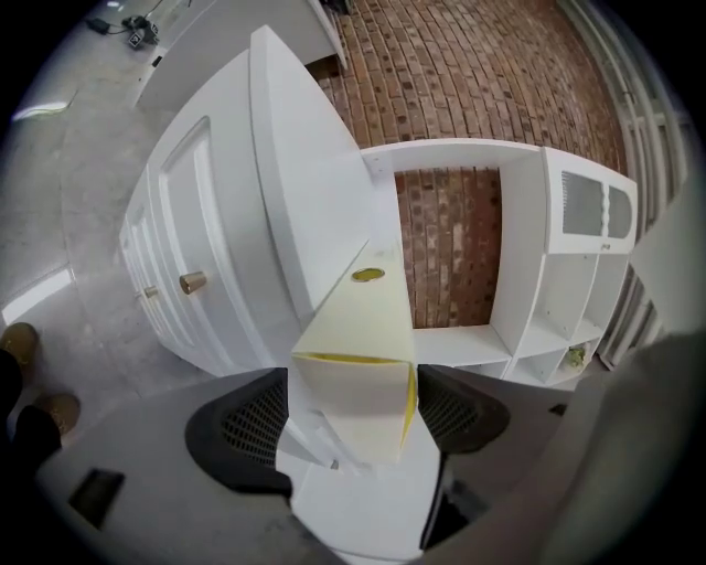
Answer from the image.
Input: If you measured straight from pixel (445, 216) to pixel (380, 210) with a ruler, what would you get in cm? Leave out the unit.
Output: 29.2
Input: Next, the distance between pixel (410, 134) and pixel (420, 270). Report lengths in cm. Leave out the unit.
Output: 61.2
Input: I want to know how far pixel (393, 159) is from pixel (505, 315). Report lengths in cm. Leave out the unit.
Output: 73.6
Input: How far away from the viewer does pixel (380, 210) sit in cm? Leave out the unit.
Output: 62.9
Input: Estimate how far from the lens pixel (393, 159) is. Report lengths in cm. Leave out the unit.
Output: 42.5
